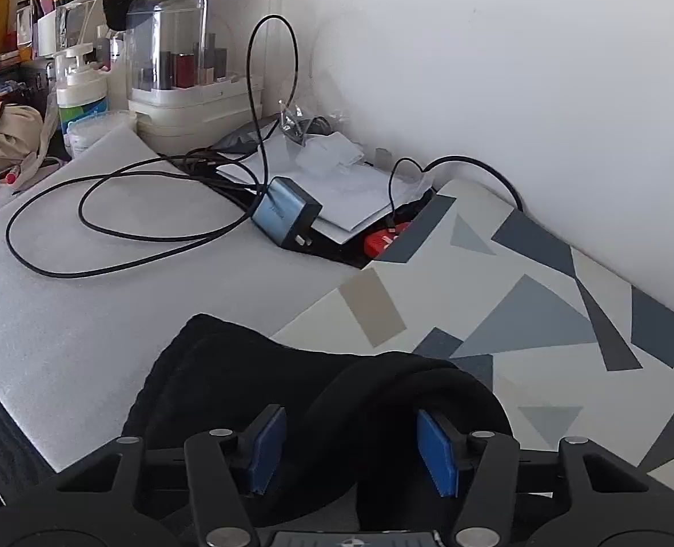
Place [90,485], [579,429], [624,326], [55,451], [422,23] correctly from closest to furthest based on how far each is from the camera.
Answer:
[90,485], [55,451], [579,429], [624,326], [422,23]

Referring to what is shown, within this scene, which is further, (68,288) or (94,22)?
(94,22)

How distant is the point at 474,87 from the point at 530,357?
1.093ft

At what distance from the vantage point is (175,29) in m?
0.49

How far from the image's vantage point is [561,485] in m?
0.07

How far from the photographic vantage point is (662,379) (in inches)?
12.95

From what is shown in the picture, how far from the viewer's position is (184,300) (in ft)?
1.06

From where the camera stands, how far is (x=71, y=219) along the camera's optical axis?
37.8 centimetres

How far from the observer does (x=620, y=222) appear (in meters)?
0.43

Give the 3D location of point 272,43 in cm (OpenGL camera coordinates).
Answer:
(-10.1, 35.7, -58.5)

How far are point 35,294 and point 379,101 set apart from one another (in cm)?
48.0

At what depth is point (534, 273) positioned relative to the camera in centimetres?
43.1

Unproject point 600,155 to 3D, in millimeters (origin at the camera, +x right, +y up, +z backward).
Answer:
(305, 146, -416)

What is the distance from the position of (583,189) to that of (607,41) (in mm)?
187

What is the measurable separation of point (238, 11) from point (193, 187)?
0.948ft

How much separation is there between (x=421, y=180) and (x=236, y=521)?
0.51 metres

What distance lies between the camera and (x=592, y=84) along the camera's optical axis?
383 millimetres

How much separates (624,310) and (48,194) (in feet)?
2.22

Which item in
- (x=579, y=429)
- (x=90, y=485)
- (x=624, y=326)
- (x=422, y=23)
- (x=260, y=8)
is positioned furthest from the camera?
(x=260, y=8)

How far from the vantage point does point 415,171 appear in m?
0.56

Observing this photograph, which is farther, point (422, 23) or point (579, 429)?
point (422, 23)

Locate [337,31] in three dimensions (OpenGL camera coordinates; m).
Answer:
(-0.003, 0.345, -0.536)

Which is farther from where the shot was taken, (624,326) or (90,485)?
(624,326)
